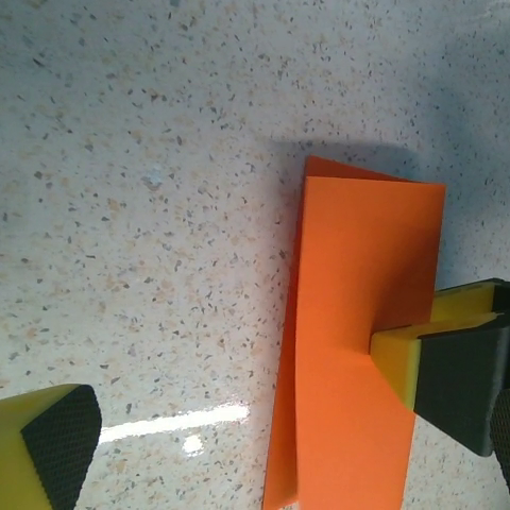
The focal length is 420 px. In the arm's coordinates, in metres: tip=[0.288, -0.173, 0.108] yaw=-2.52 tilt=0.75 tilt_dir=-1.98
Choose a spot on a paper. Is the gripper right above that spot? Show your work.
Paper: at (289, 447)
Where the gripper would land: (147, 315)
Offset right in the image ~ 0.072 m
Offset up in the image ~ -0.085 m
Image right, in the arm's axes = (cos(yaw), sin(yaw)) = (cos(-2.52), sin(-2.52)) = (-0.813, -0.582)
Image up, in the arm's axes = (-sin(yaw), cos(yaw)) = (0.582, -0.813)
Move = offset right * image right + offset up * image up = 0.072 * (-0.813, -0.582) + (-0.085) * (0.582, -0.813) = (-0.108, 0.027) m
New position = tip + move = (0.288, -0.173) + (-0.108, 0.027) = (0.180, -0.146) m
Distance to move = sqrt((-0.108)**2 + 0.027**2) = 0.111 m
Lined up (within 0.02 m)? 0.111 >= 0.02, so no
